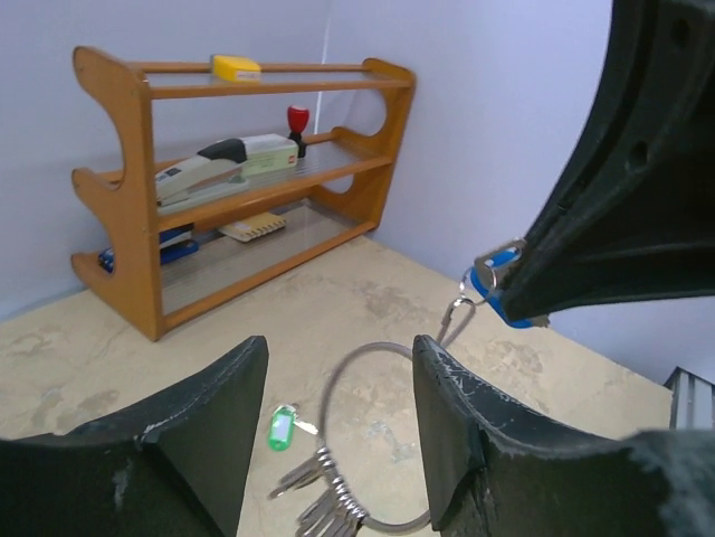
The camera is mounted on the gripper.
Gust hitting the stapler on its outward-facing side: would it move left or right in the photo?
right
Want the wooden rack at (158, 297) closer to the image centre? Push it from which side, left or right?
left
